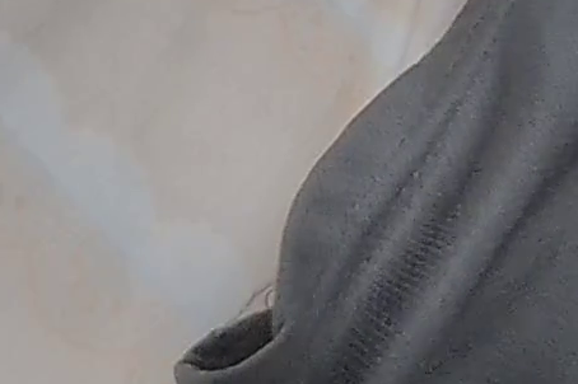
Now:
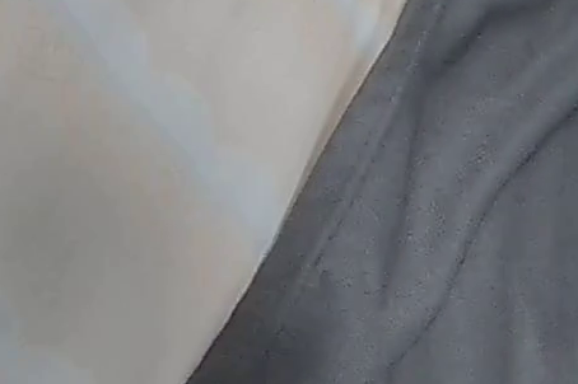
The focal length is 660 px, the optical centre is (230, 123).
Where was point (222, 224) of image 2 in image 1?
[163, 335]
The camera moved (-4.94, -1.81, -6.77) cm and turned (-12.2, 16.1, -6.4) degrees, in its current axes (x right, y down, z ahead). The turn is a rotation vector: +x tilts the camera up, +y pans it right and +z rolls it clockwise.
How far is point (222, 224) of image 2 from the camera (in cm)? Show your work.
Match in image 1: (163, 335)
Lens distortion: too large to triangulate
Estimated depth ~ 19.1 cm
